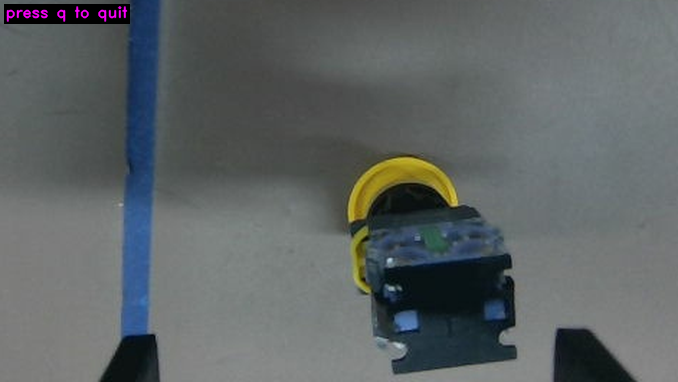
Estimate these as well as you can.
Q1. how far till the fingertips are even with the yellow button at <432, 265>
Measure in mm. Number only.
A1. 11

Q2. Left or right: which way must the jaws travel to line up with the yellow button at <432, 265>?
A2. right

